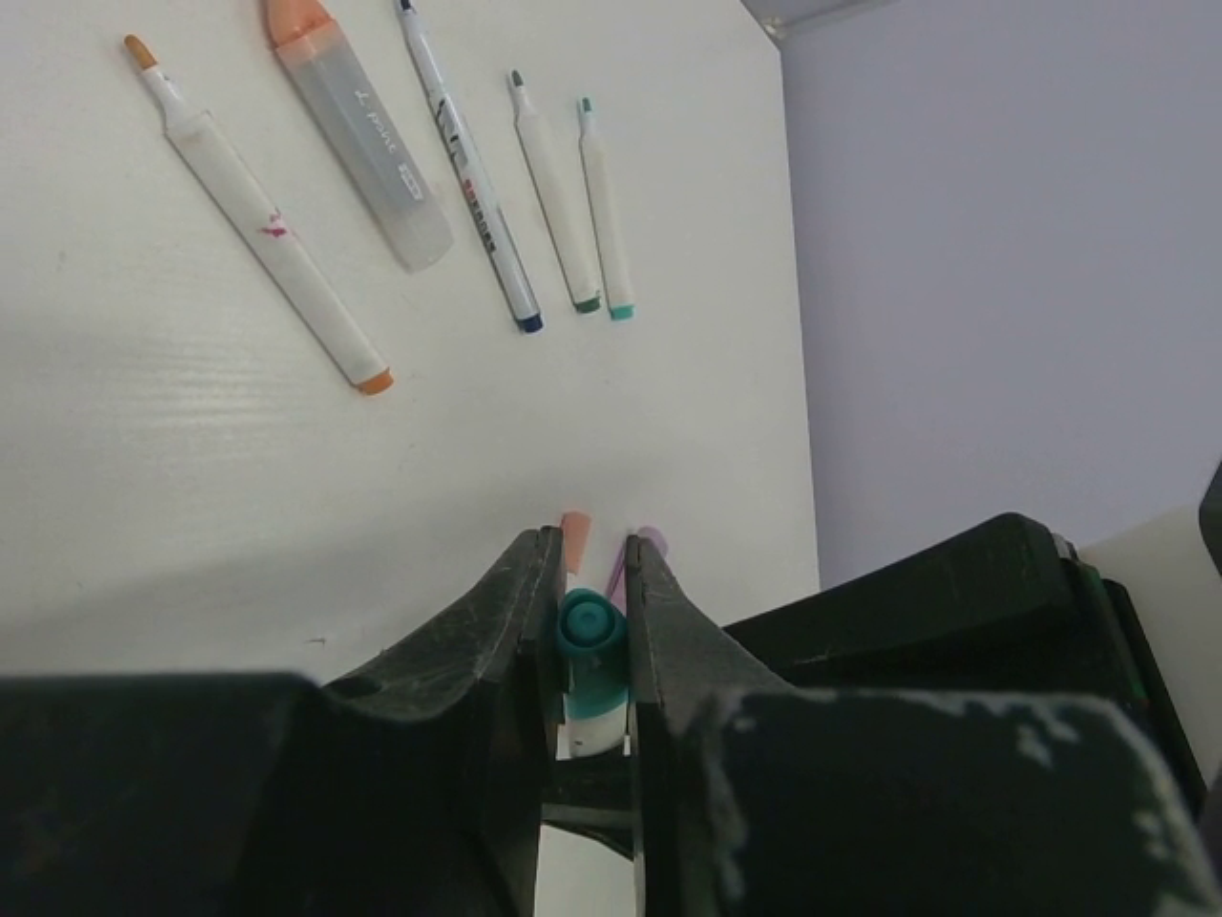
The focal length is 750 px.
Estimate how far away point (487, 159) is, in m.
0.310
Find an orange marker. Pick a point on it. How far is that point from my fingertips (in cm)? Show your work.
Where the fingertips would meet: pixel (596, 547), depth ~ 15.0 cm
Orange marker: pixel (319, 62), depth ~ 22.3 cm
Ahead = object depth - fingertip depth = 22.3 - 15.0 = 7.3 cm
Right of the fingertips ~ -8.6 cm
Down from the fingertips ~ -13.8 cm
Total distance = sqrt(ahead**2 + right**2 + down**2) = sqrt(7.3**2 + (-8.6)**2 + (-13.8)**2) = 17.8 cm
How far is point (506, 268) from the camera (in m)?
0.310
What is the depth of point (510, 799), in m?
0.079
